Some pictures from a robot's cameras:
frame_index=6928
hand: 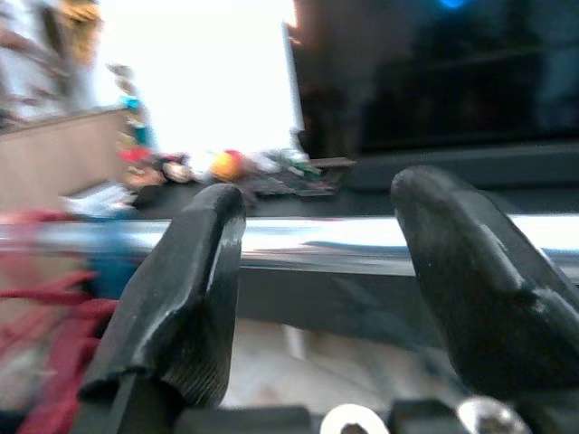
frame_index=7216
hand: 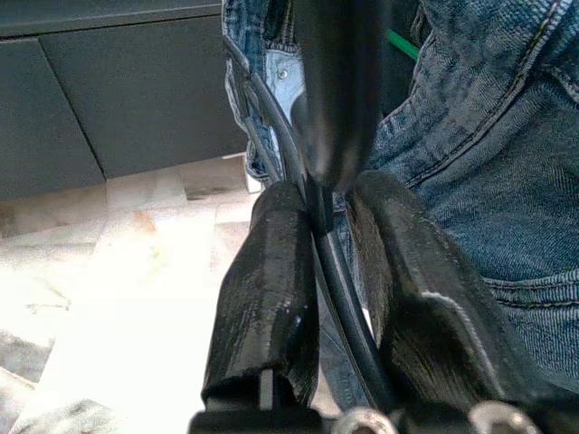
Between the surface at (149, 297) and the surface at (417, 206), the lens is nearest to the surface at (417, 206).
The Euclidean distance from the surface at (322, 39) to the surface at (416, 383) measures 6 cm.
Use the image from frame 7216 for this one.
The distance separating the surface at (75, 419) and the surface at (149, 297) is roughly 27 cm.
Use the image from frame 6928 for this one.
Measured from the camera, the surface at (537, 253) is 6 cm away.
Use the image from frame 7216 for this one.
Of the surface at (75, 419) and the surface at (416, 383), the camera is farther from the surface at (75, 419).
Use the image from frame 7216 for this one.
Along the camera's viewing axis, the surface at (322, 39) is 6 cm out.
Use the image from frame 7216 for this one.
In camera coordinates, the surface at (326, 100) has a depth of 7 cm.
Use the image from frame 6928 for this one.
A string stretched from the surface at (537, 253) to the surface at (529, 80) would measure 97 cm.
